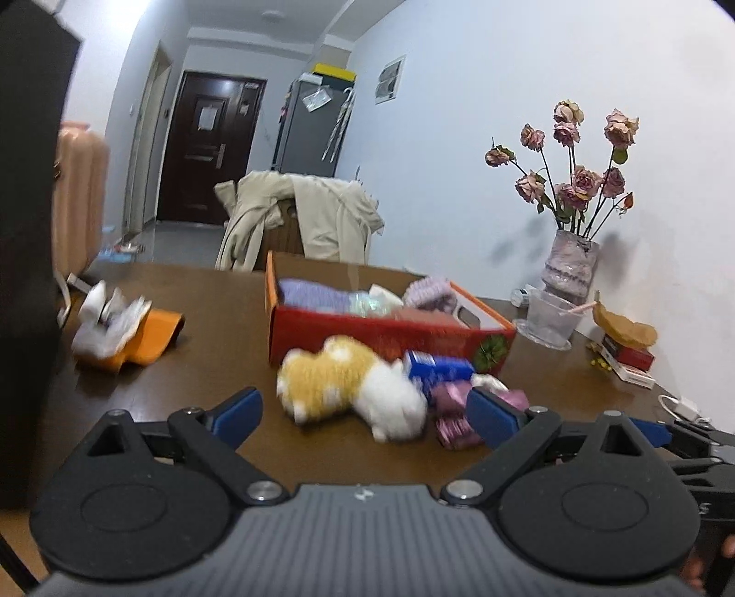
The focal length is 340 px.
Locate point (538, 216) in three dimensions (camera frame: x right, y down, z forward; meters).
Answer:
(0.547, -0.285, 0.968)

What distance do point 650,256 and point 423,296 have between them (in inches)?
23.58

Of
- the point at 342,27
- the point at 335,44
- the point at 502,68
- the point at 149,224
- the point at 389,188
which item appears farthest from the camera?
the point at 149,224

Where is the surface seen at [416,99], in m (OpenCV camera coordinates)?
(0.290, -1.189, 1.704)

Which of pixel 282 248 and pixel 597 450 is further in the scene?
pixel 282 248

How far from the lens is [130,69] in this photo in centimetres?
171.4

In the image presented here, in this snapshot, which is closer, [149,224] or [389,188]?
[389,188]

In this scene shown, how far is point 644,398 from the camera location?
48.3 cm

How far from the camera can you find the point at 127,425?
0.247ft

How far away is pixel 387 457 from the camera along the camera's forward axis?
0.895 ft

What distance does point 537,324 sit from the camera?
658mm

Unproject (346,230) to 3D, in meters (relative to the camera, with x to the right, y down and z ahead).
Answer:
(-0.069, -0.266, 1.176)

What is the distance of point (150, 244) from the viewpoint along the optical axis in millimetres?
3045

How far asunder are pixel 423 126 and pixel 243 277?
1.47 m

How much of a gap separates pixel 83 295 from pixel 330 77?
3.06 meters

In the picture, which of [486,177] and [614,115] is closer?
[614,115]

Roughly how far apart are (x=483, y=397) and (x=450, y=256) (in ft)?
4.37

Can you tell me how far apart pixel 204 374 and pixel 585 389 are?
0.56 metres

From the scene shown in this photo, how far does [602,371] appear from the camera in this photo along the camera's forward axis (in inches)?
22.34

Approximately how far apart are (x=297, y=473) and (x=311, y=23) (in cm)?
416.8

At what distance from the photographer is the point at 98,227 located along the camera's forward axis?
1.412 ft

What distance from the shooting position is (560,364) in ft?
1.84

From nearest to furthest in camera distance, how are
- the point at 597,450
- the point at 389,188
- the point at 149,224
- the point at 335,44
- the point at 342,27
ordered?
the point at 597,450 < the point at 389,188 < the point at 342,27 < the point at 335,44 < the point at 149,224
